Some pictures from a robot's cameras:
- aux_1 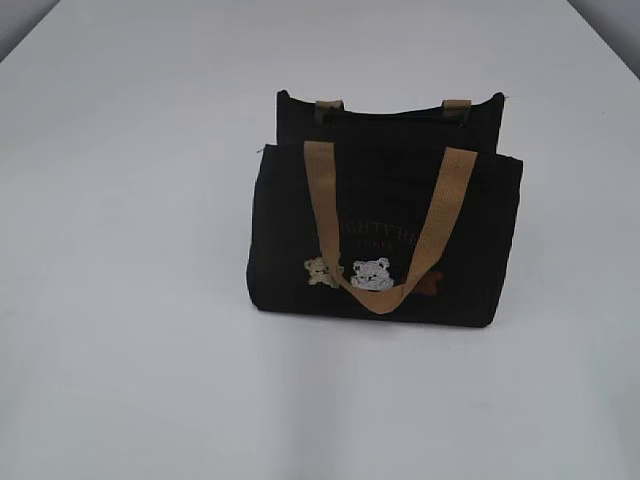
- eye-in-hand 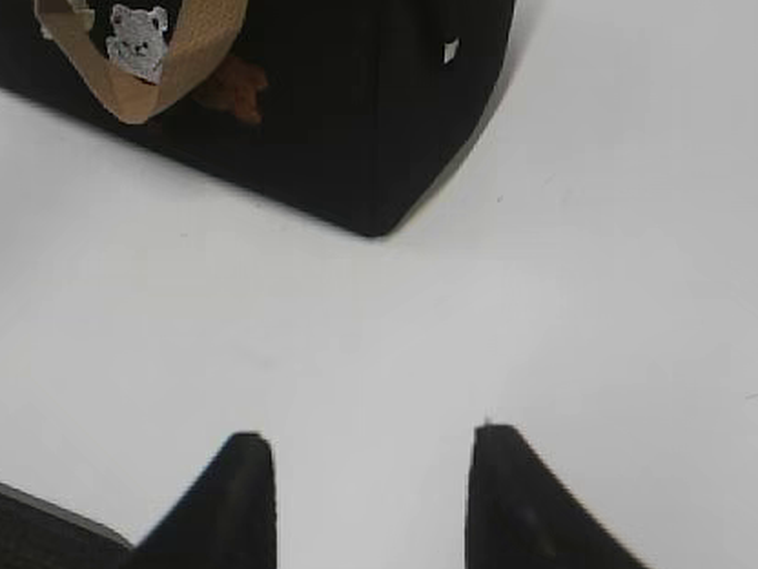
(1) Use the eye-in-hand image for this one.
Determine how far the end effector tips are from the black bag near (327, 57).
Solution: 296 millimeters from the fingertips.
